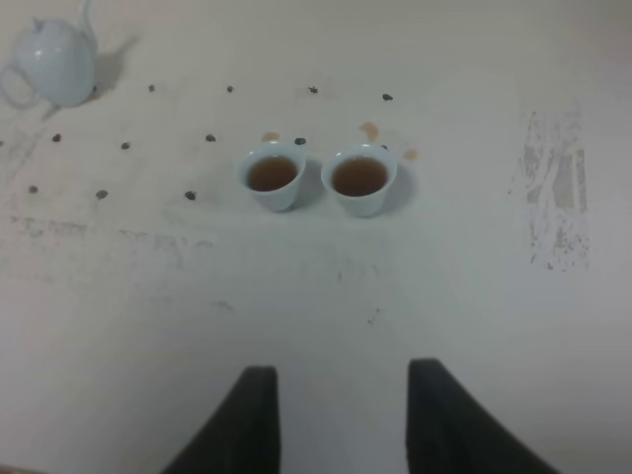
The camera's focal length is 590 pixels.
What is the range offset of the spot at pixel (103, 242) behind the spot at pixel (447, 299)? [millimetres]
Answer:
86
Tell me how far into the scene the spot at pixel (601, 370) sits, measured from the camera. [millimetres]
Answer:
364
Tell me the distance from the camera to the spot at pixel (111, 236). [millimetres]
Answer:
505
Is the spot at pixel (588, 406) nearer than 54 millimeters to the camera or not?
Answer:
No.
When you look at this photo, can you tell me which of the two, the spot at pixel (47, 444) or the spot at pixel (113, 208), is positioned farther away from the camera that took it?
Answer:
spot at pixel (113, 208)
